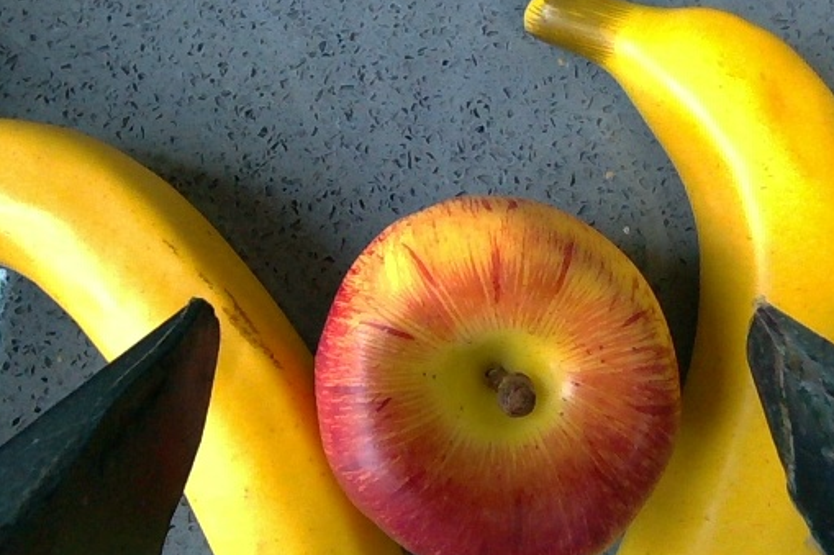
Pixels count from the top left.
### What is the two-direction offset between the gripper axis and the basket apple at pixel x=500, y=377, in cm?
0.7 cm right; 2.1 cm down

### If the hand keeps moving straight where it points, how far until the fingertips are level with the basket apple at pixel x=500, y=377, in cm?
0.9 cm

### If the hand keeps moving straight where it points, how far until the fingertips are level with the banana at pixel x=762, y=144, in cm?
6.1 cm

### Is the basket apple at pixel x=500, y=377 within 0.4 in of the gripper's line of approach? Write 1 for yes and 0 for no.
0

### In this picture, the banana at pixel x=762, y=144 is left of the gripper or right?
right

